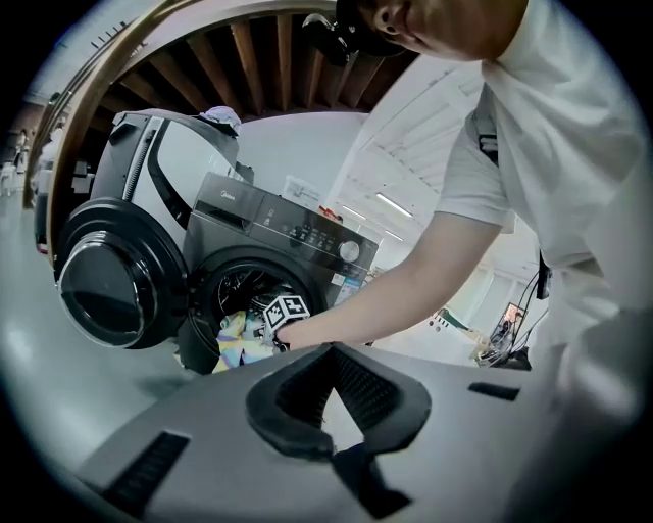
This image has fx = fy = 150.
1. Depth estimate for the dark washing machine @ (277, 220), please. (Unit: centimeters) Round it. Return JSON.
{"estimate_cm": 41}
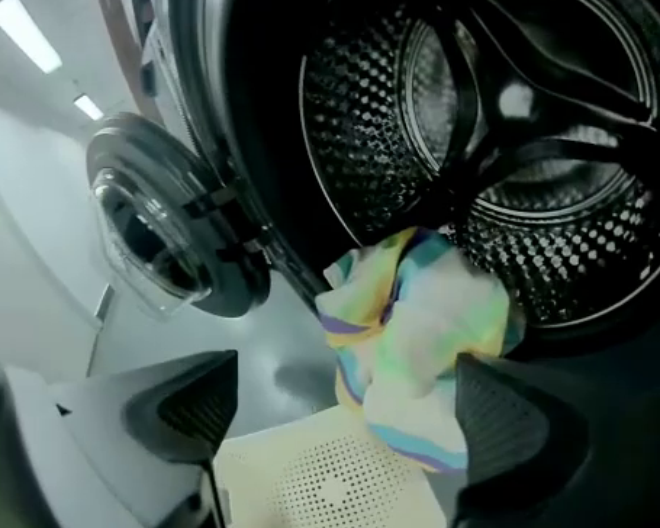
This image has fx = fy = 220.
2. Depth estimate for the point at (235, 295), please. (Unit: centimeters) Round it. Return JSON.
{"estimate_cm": 38}
